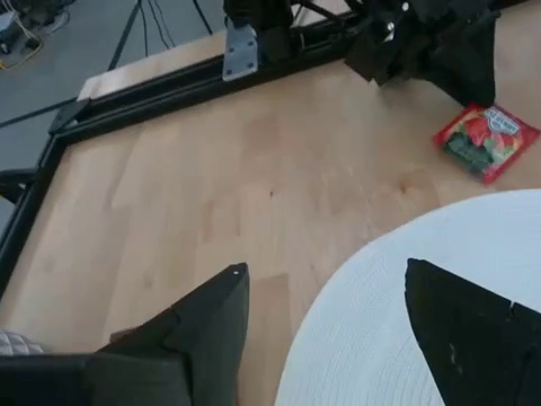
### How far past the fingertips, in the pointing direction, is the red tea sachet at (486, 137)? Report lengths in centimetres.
21.7 cm in the pointing direction.

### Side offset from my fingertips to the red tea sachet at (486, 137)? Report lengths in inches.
It's 6.2 in to the right.

